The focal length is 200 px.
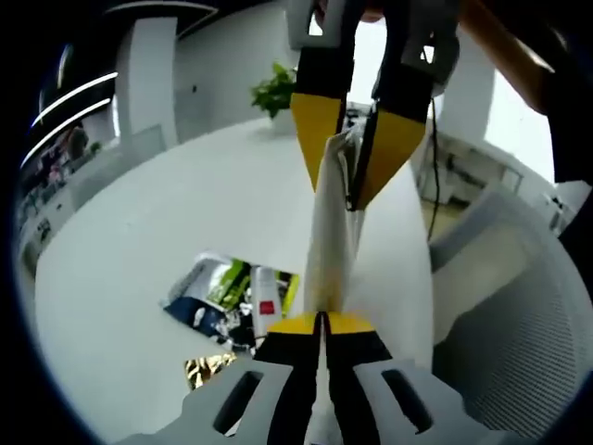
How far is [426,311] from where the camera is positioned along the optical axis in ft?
0.66

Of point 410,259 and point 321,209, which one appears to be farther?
point 410,259

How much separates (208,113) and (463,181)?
336.1cm

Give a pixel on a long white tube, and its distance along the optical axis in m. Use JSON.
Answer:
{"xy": [329, 236], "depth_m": 0.087}

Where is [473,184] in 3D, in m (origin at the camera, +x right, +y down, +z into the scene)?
(1.771, -0.484, 1.656)

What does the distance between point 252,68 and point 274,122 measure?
1857 mm

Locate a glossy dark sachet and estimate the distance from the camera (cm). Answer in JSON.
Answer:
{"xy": [208, 292], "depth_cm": 20.5}

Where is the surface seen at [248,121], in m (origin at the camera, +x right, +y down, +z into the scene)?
(-0.504, -0.798, 1.267)

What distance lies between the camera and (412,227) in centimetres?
33.2

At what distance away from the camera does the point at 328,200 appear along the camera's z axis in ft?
0.26

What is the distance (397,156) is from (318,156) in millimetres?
33

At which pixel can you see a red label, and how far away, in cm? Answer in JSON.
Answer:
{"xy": [267, 306], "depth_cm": 17.2}

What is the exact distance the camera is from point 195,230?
29.5 cm

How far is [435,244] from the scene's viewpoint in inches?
11.14

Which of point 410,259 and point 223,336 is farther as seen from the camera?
point 410,259

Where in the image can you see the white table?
[139,233]

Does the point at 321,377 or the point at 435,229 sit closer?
the point at 321,377

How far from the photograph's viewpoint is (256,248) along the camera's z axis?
10.77 inches

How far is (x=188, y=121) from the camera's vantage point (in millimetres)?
2193

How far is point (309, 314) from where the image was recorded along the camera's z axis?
9.8cm

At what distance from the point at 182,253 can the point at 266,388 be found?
28.3cm
